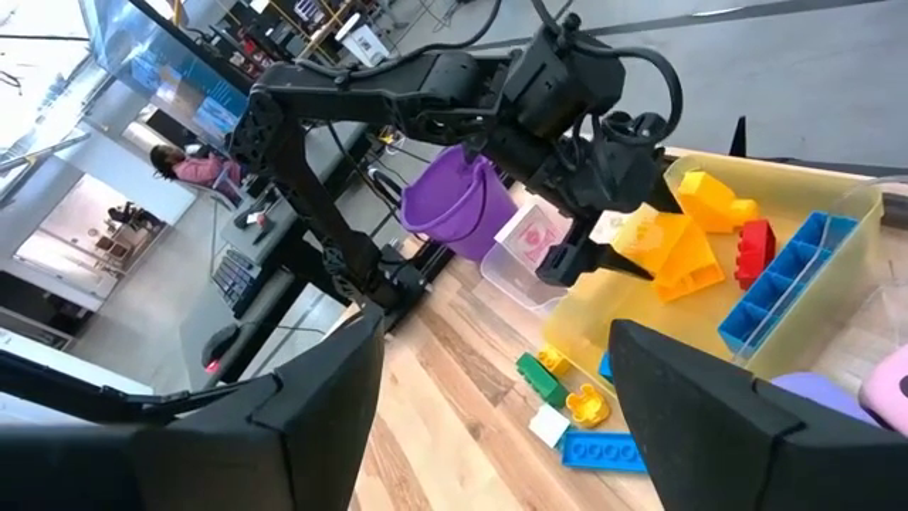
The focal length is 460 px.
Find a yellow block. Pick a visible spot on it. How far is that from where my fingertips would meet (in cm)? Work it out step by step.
Where the fingertips would meet: at (498, 336), depth ≈ 10.9 cm
Yellow block: at (549, 356), depth ≈ 51.7 cm
Forward = object depth − fingertip depth = 51.7 − 10.9 = 40.8 cm
Right of the fingertips ≈ 9.7 cm
Down from the fingertips ≈ 9.3 cm
Straight-line distance = √(forward² + right² + down²) = √(40.8² + 9.7² + 9.3²) = 43.0 cm
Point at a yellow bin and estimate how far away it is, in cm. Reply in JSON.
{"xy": [792, 190], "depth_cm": 41.6}
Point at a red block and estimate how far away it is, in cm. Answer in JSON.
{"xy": [758, 239], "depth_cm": 41.6}
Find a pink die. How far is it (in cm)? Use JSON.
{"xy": [884, 389], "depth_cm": 26.5}
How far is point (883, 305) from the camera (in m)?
0.355
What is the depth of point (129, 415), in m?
0.654
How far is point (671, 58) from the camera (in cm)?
222.2
